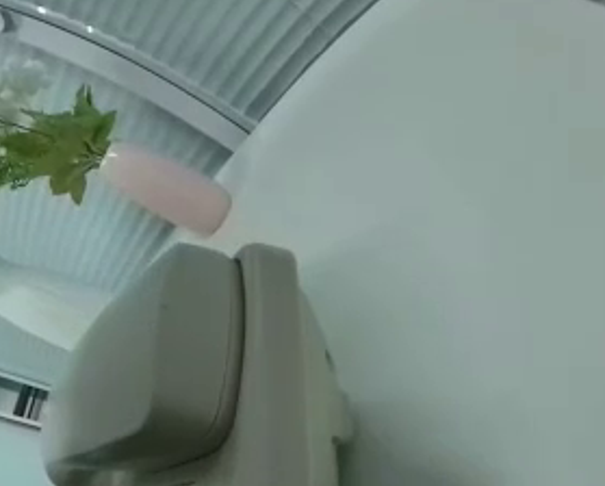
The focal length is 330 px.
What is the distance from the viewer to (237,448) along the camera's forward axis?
0.165 ft

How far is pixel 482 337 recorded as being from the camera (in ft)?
0.335

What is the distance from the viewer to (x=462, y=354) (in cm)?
10.3

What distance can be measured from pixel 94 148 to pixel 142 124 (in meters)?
0.172

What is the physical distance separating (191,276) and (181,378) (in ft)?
0.076

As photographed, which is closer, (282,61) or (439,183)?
(439,183)

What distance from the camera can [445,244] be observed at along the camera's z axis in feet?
0.433

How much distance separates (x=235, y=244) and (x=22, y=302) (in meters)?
0.246

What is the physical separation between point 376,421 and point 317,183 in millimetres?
155

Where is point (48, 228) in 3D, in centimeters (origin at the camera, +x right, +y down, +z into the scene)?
(-41.2, -5.3, 46.3)

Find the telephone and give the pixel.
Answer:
(222, 465)

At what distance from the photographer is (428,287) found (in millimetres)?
127

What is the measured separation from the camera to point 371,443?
0.345ft

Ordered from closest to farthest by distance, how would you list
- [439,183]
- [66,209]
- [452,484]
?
[452,484], [439,183], [66,209]

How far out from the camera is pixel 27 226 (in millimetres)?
450

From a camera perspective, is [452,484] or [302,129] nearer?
[452,484]

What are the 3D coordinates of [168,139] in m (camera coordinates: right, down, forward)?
(-0.171, -0.147, 0.434)

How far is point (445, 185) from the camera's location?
0.146 metres
